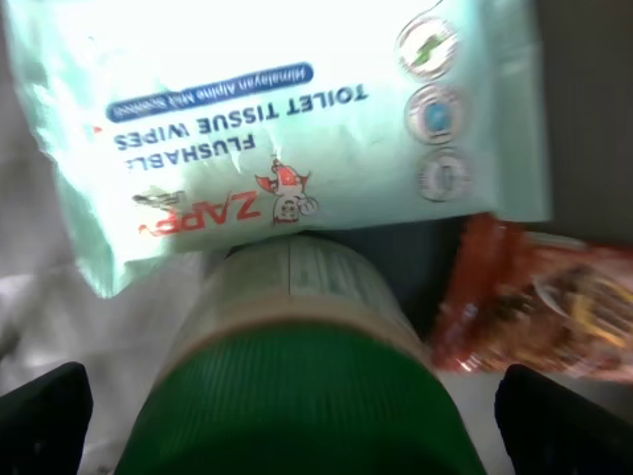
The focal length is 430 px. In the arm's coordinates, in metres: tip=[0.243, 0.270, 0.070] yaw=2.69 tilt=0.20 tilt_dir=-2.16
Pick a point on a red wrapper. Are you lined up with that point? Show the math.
Red wrapper: pixel (571, 307)
Where the gripper would land: (283, 300)
Gap right in the picture ≈ 0.085 m
Gap up in the picture ≈ 0.004 m
Picture right, in the arm's axes = (cos(yaw), sin(yaw)) = (cos(2.69), sin(2.69)) = (-0.900, 0.436)
Picture up, in the arm's axes = (-sin(yaw), cos(yaw)) = (-0.436, -0.900)
Move = gap right × picture right + gap up × picture up = 0.085 × (-0.900, 0.436) + 0.004 × (-0.436, -0.900) = (-0.078, 0.033) m
Goal = tip + move = (0.243, 0.270) + (-0.078, 0.033) = (0.165, 0.303) m
Length of the move = √((-0.078)² + 0.033²) = 0.085 m
Lined up (within 0.02 m)? 0.085 ≥ 0.02, so no
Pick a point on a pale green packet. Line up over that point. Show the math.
Pale green packet: pixel (244, 119)
Where the gripper would land: (283, 300)
Gap right in the picture ≈ -0.010 m
Gap up in the picture ≈ 0.057 m
Picture right, in the arm's axes = (cos(yaw), sin(yaw)) = (cos(2.69), sin(2.69)) = (-0.900, 0.436)
Picture up, in the arm's axes = (-sin(yaw), cos(yaw)) = (-0.436, -0.900)
Move = gap right × picture right + gap up × picture up = -0.010 × (-0.900, 0.436) + 0.057 × (-0.436, -0.900) = (-0.016, -0.056) m
Goal = tip + move = (0.243, 0.270) + (-0.016, -0.056) = (0.227, 0.214) m
Length of the move = √((-0.016)² + (-0.056)²) = 0.058 m
Lined up already (within 0.02 m)? 0.058 ≥ 0.02, so no
